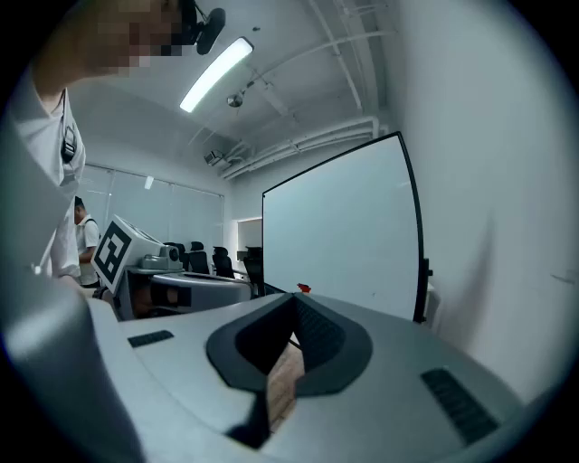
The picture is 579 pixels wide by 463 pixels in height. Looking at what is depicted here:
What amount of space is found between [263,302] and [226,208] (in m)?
3.338

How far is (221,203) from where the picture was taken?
296.3 cm

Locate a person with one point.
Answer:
[85,237]

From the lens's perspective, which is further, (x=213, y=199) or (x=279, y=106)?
(x=213, y=199)

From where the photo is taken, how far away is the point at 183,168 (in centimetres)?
224.1

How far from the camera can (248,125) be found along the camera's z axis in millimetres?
2153

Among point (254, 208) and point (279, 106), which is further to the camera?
point (254, 208)

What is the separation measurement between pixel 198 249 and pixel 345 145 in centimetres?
330.5

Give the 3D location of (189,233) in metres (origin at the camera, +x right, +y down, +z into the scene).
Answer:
(-2.010, 0.127, 2.350)

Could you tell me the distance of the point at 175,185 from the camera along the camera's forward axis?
2158 millimetres

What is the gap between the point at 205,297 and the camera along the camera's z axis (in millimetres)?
117

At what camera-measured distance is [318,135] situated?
6.423 ft

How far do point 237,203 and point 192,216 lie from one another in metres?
1.039

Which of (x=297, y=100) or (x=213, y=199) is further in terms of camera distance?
(x=213, y=199)

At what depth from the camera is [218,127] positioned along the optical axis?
2.072 metres

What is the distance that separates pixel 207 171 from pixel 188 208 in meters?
0.954

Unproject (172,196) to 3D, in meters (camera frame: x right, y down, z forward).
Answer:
(-2.274, -0.590, 2.107)

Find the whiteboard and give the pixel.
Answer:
(335,235)

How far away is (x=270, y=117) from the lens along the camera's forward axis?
6.650 ft
